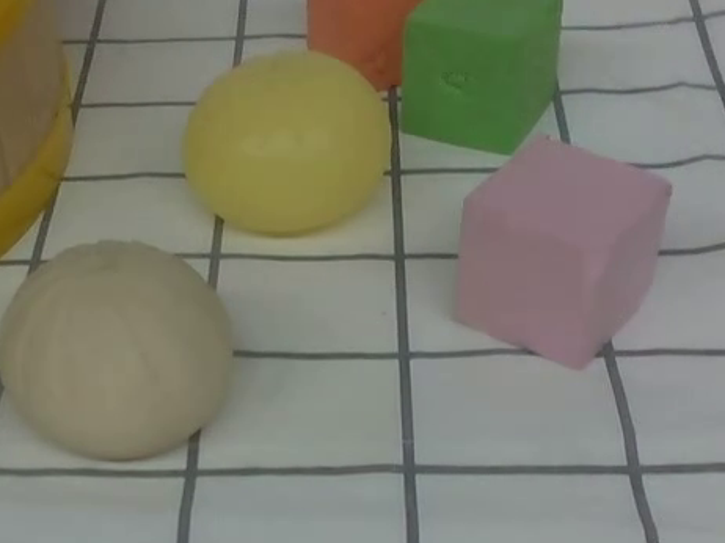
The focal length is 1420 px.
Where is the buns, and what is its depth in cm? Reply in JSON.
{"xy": [115, 349], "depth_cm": 30.1}
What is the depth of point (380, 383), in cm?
33.0
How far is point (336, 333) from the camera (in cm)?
34.5
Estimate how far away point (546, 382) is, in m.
0.327
